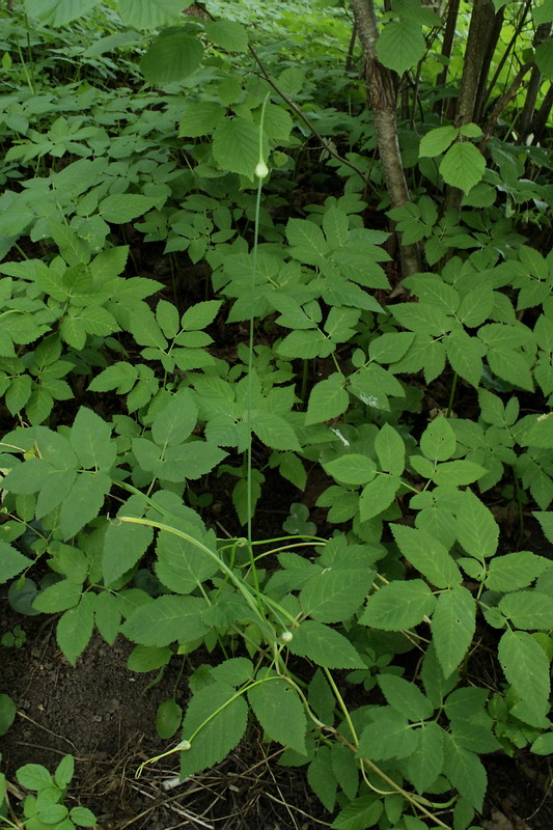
Judging by the image, how wide do you think the serrated leaf located at column 212, row 726 is, in inches? A rough figure will do. 2
How long is the serrated leaf located at column 212, row 726 in reality, in inches? A rough figure will do. 4
From the slender green stem located at column 205, row 551, how far is the serrated leaf located at column 212, row 726, in inches? A rough figure will do. 6
For this image, determine the depth of the serrated leaf located at column 212, row 726. (Unit: inches) A rough figure will do. 26
